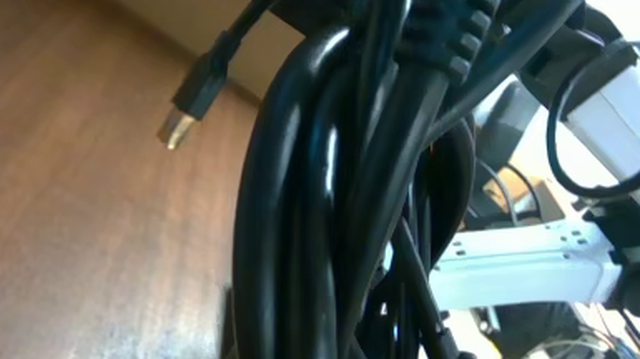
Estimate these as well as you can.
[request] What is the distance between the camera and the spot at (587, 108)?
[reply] ~33.8cm.
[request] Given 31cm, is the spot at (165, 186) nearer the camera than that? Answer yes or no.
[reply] No.
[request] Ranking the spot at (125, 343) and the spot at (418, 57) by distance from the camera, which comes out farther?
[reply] The spot at (125, 343).
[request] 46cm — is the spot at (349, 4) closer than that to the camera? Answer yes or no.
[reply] Yes.
